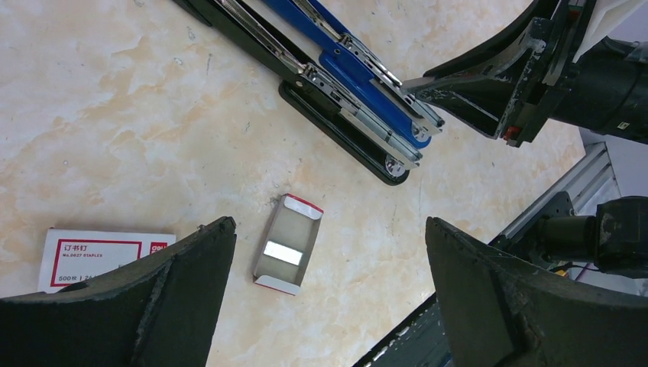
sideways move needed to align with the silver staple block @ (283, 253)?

3.7 cm to the left

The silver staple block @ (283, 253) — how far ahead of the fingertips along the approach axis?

4.8 cm

